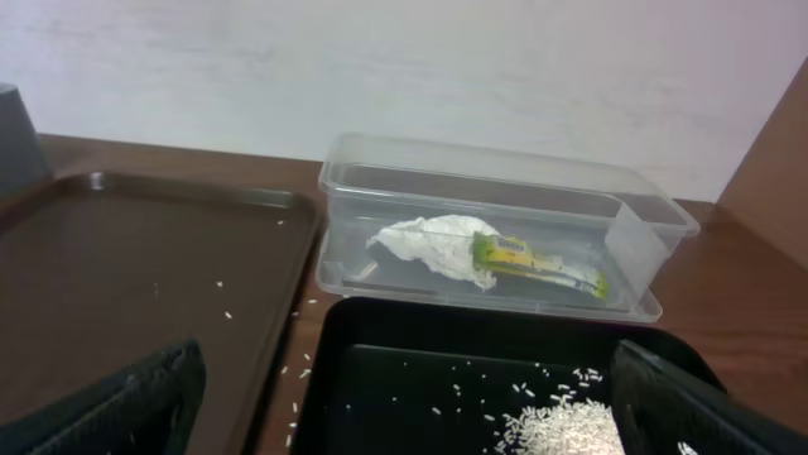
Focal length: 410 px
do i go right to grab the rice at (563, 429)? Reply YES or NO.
YES

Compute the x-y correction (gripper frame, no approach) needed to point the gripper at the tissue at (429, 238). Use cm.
3 cm to the right, then 10 cm down

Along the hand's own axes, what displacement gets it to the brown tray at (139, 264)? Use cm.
23 cm to the left, then 11 cm down, then 24 cm forward

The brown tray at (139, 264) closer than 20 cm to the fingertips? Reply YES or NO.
NO

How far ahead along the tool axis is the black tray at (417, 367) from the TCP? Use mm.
158 mm

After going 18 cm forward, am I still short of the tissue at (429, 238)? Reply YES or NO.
YES

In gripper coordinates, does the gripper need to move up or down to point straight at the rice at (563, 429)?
Down

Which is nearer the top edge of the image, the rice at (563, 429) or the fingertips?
The fingertips

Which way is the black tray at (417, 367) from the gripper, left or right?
Right

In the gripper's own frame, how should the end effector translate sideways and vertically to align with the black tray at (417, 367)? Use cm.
1 cm to the right, then 15 cm down

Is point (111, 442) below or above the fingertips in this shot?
Below

